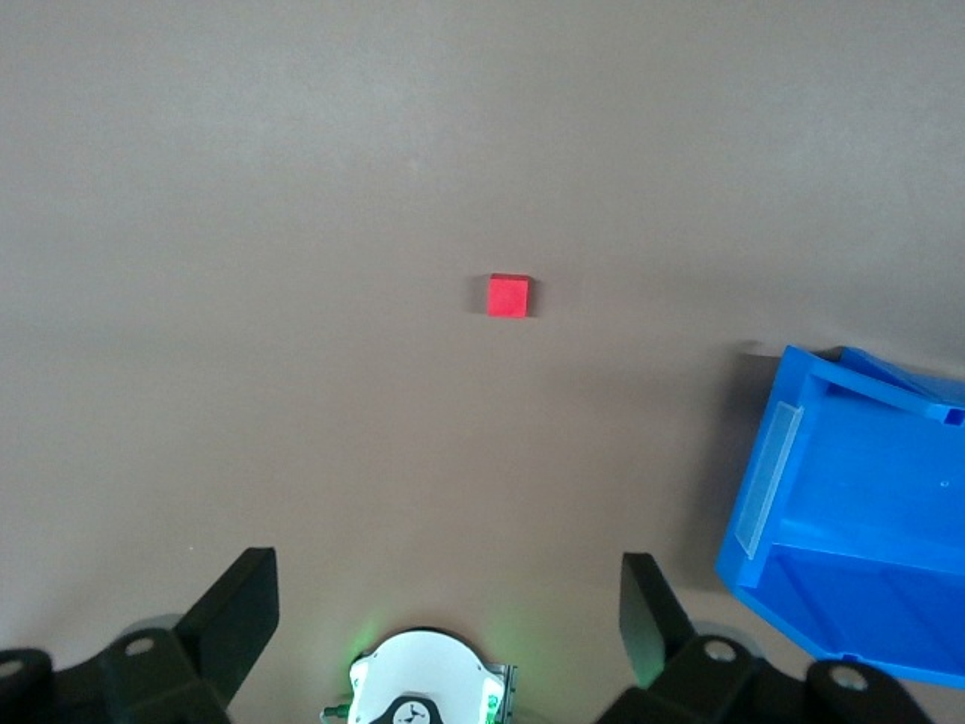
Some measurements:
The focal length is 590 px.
Question: What movement along the gripper's own three axes takes its tips to the red cube (m)? Use signs: + is right and up and forward.
Answer: 0.028, 0.103, 0.382

